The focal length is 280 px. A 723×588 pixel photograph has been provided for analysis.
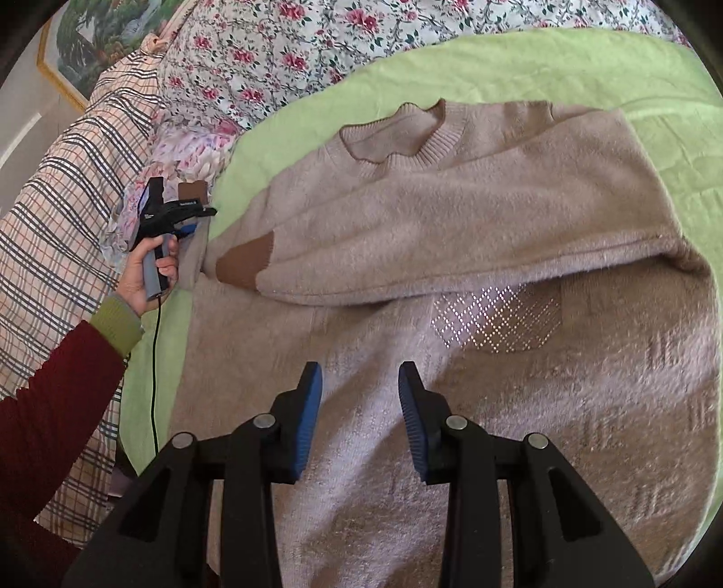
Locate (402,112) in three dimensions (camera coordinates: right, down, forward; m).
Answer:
(0.050, -0.211, 0.261)

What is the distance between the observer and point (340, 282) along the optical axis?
8.12 inches

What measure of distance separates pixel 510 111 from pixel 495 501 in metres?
0.305

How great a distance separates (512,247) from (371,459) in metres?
0.151

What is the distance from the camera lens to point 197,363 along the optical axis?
25.8 cm

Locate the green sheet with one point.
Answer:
(609, 76)

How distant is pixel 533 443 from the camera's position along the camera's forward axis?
2.46 inches

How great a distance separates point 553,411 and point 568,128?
231mm

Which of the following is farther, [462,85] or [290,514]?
[462,85]

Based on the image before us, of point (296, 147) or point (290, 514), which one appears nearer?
point (290, 514)

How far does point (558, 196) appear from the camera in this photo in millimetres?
147

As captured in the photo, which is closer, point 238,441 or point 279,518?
point 238,441

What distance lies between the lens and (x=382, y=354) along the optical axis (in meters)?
0.155

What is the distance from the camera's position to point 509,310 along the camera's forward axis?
143 mm

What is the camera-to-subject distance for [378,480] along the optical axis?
13.3 centimetres

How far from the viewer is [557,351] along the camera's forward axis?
10.7cm

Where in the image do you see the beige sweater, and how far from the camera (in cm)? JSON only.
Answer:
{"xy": [452, 281], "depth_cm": 15.1}

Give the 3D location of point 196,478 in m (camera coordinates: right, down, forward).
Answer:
(-0.045, 0.050, 0.054)

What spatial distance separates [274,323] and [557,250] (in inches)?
8.31
